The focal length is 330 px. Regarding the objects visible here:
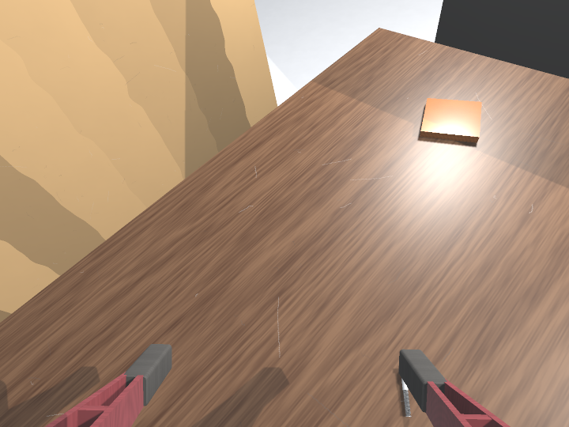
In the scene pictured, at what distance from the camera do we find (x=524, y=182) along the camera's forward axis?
252 mm

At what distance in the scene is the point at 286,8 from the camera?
1.839 meters

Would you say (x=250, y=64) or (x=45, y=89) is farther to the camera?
(x=250, y=64)

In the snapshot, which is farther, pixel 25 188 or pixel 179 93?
pixel 179 93

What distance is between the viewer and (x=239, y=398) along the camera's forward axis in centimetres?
19.9

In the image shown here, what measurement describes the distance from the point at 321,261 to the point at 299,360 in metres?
0.070

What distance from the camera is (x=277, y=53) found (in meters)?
1.585

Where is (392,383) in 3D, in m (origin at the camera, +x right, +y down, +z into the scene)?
(0.063, 0.099, 0.191)

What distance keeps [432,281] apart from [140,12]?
1.620 feet

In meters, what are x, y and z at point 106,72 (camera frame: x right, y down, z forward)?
(-0.249, -0.197, 0.456)

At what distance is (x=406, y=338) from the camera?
20.3cm

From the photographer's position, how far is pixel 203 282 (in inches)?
9.79

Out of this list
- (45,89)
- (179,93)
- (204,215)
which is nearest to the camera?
(204,215)

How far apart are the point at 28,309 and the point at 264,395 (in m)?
0.205

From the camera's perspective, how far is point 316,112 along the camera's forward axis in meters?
0.339

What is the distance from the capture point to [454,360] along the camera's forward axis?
0.192 metres

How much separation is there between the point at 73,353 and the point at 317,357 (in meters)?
0.174
